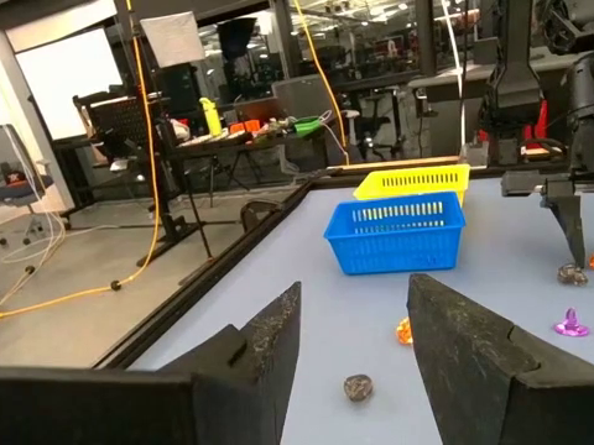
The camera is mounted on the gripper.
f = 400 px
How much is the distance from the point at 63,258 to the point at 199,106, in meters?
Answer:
~1.788 meters
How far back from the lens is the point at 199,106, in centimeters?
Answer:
~271.0 centimeters
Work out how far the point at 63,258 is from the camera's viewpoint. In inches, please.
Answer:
~132.2 inches
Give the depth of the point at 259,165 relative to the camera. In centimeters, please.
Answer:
~403.9 centimeters
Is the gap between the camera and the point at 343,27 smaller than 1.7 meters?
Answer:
no
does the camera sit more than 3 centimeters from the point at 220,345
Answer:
yes
